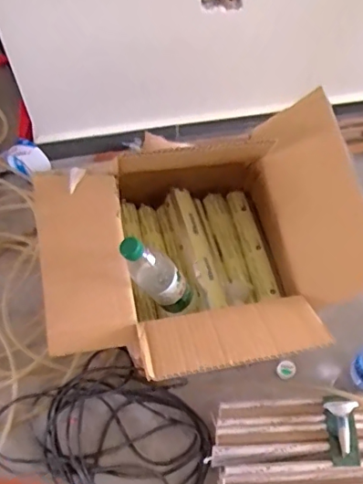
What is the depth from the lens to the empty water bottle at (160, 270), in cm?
80.7
